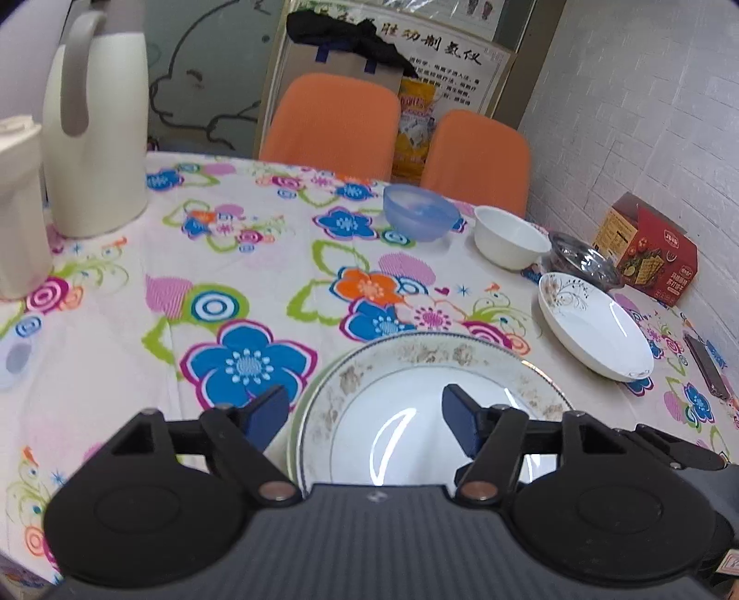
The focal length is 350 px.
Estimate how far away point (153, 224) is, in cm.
30.2
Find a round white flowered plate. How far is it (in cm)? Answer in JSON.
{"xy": [373, 426], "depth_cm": 18.7}
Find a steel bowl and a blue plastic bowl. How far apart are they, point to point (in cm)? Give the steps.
Steel bowl: pixel (573, 249), depth ≈ 49.3 cm
Blue plastic bowl: pixel (424, 224), depth ≈ 38.6 cm
Offset across the image ≈ 26.2 cm
Depth offset = 49.3 - 38.6 = 10.7 cm
Straight-line distance = √(offset across the image² + depth offset²) = √(26.2² + 10.7²) = 28.3 cm
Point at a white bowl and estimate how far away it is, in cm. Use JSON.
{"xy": [504, 244], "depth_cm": 39.6}
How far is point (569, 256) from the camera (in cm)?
48.8
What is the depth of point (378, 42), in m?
0.96
